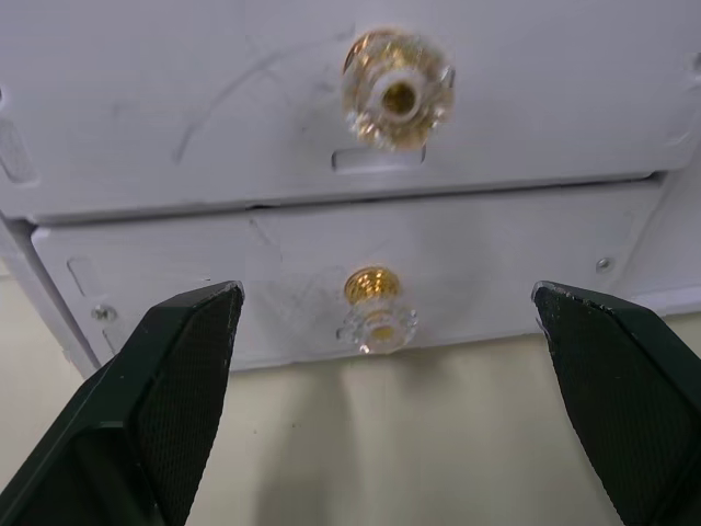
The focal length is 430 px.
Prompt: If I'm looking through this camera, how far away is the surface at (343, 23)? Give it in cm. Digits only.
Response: 7.6

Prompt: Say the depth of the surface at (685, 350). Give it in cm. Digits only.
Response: 6.4

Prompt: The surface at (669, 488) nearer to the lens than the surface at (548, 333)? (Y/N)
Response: Y

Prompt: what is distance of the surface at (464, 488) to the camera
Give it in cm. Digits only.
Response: 11.5

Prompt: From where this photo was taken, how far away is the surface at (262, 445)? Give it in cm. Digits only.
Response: 12.7

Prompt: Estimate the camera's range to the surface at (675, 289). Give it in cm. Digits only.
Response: 13.9

